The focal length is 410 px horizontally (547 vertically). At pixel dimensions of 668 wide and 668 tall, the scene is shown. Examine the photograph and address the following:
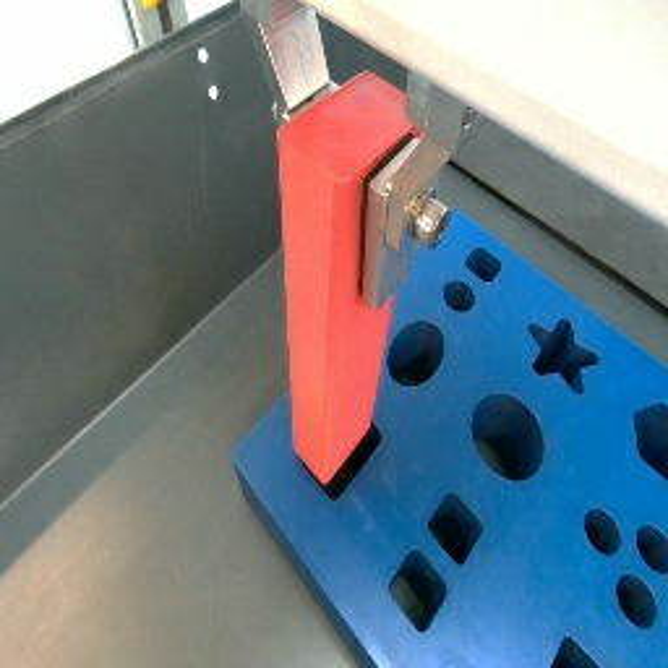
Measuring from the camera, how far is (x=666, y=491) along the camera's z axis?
226mm

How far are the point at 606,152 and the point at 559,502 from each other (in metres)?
0.201

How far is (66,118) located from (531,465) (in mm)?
318

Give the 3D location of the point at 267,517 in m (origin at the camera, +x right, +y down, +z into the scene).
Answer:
(-0.034, 0.080, 0.235)

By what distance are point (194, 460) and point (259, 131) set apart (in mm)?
197

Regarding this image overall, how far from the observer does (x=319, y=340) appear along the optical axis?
14.5 centimetres

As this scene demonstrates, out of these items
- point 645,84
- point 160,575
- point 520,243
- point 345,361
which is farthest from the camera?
point 520,243

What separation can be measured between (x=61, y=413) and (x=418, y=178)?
280 millimetres

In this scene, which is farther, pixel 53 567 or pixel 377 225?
pixel 53 567

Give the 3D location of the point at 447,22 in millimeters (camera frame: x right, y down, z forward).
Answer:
(23, -44, 76)

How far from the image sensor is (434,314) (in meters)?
0.280

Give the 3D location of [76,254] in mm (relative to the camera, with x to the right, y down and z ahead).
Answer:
(-159, -38, 258)

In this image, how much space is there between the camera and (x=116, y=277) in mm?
280

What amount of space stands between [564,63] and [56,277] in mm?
280

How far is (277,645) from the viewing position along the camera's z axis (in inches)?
9.20

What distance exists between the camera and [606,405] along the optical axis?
250mm

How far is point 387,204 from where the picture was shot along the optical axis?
107mm

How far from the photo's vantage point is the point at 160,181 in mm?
282

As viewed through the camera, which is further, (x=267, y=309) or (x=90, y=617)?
(x=267, y=309)

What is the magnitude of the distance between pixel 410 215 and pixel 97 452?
10.65 inches

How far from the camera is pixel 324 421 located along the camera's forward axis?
0.173m

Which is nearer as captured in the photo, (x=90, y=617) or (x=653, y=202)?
(x=653, y=202)

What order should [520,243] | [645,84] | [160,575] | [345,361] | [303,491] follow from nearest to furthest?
[645,84], [345,361], [303,491], [160,575], [520,243]
